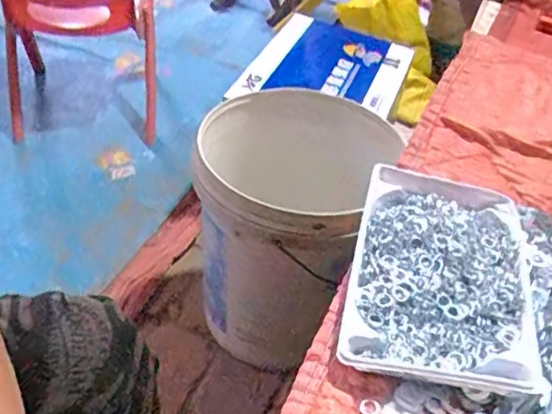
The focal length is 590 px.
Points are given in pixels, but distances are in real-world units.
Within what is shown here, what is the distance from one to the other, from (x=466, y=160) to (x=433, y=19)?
0.65 meters

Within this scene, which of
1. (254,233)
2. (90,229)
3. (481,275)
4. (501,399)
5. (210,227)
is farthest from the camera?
(90,229)

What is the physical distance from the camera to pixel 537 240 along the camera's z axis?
57.9 cm

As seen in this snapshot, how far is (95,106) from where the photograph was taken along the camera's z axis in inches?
49.55

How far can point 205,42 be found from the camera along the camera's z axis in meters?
1.44

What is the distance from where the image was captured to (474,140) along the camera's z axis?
0.66 meters

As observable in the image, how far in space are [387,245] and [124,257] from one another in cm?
68.5

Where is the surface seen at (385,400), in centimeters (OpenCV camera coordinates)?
(8.3, 14.7, 44.8)

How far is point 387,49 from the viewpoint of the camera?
106.6 cm

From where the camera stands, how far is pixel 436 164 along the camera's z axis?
631 mm

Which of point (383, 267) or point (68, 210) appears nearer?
point (383, 267)

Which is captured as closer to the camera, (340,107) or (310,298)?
(310,298)

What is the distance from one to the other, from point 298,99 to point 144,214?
16.21 inches

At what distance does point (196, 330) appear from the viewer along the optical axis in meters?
0.99

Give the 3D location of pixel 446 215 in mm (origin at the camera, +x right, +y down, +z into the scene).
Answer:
(162, 8, 562)

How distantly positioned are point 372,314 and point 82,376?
231 millimetres

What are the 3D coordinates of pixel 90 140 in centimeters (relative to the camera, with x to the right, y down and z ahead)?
(-38.4, -13.7, 123.5)

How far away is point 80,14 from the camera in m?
1.04

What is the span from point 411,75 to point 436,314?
2.856 ft

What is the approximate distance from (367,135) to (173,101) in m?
0.57

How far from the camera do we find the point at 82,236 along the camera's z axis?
3.664 feet

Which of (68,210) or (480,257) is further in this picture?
(68,210)

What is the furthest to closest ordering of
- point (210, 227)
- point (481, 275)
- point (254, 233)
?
point (210, 227) → point (254, 233) → point (481, 275)
